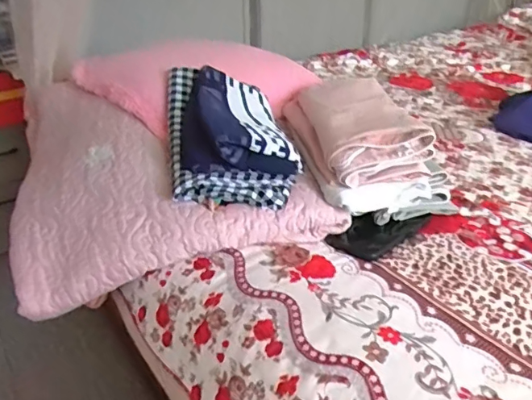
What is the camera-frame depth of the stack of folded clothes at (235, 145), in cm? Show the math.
Edge pixels: (210, 66), (210, 206)
Actual span across the line of sight ≈ 19.7 cm
Apparent span = 206 − 66 = 140 px
Focal length ≈ 490 px
Depth = focal length × actual span / apparent span = 490 × 19.7 / 140 = 69.0 cm
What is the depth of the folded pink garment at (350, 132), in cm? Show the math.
Edge pixels: (295, 130), (433, 130)
Actual span across the line of sight ≈ 20.5 cm
Apparent span = 433 − 295 = 138 px
Depth = focal length × actual span / apparent span = 490 × 20.5 / 138 = 72.8 cm
